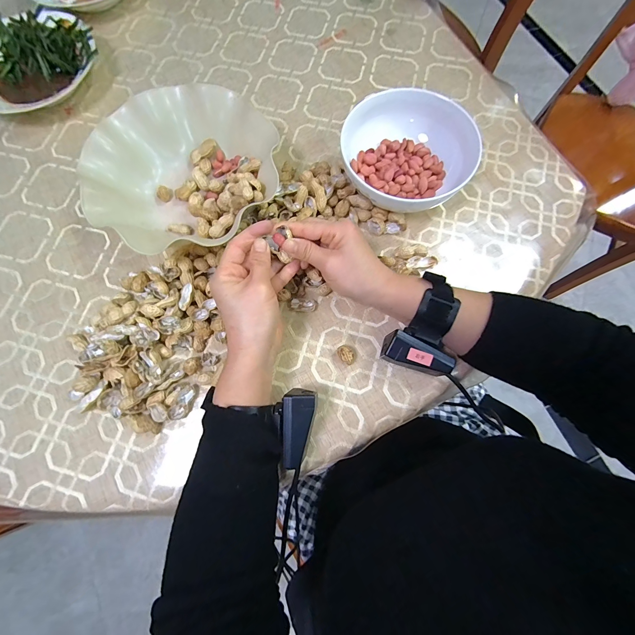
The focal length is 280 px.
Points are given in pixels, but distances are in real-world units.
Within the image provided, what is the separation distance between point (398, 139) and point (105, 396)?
477 millimetres

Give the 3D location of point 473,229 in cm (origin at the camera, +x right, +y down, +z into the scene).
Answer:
(20.0, -11.3, 36.3)

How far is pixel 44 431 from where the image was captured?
0.31 metres

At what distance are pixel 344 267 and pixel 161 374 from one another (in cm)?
22.9

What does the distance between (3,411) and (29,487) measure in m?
0.09

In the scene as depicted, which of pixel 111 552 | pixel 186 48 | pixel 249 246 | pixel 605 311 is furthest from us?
pixel 605 311

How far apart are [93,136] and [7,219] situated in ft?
0.59

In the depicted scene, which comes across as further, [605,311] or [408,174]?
[605,311]

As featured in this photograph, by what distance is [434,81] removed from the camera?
16.95 inches

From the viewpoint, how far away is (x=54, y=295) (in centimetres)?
35.3

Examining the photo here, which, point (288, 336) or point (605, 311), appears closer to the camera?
point (288, 336)

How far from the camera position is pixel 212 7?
18.89 inches

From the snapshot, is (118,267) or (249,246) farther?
(118,267)

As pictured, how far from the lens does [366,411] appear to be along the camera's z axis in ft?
1.01

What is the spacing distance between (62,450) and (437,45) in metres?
0.75

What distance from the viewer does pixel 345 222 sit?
281 mm

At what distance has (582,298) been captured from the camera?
1166 millimetres

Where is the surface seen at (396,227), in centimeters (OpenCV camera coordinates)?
(10.0, -11.4, 35.8)

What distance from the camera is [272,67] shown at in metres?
0.45

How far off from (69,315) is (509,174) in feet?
1.96

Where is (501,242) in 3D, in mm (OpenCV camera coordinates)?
(234, -96, 361)

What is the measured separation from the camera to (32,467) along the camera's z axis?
0.990 feet

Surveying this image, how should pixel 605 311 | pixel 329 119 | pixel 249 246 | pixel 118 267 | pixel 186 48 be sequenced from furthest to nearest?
pixel 605 311, pixel 186 48, pixel 329 119, pixel 118 267, pixel 249 246
